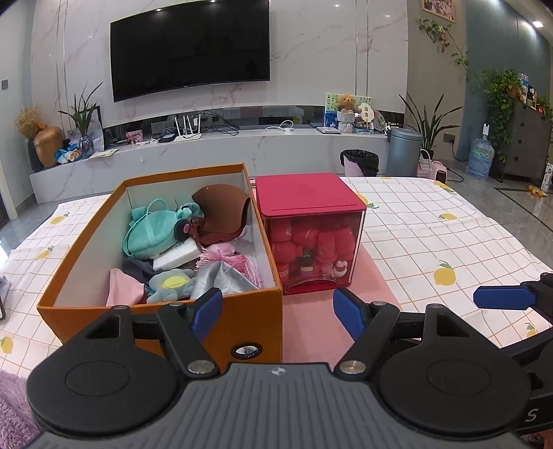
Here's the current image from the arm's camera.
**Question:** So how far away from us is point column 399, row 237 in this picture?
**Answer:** 42.2 centimetres

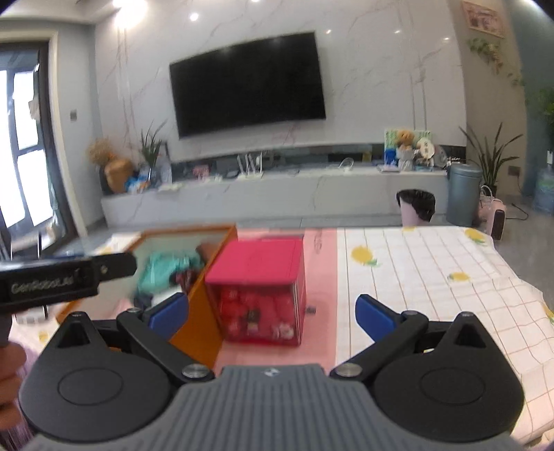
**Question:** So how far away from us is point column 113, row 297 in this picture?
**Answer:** 41.2 centimetres

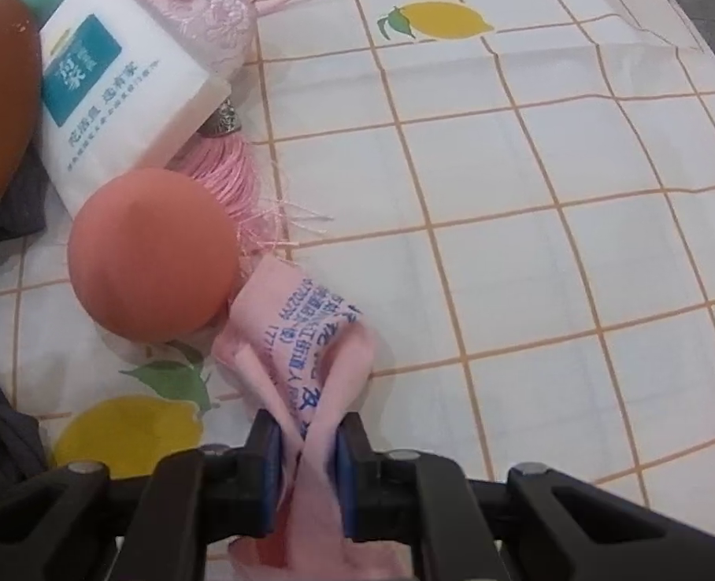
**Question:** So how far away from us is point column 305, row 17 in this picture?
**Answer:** 24.8 centimetres

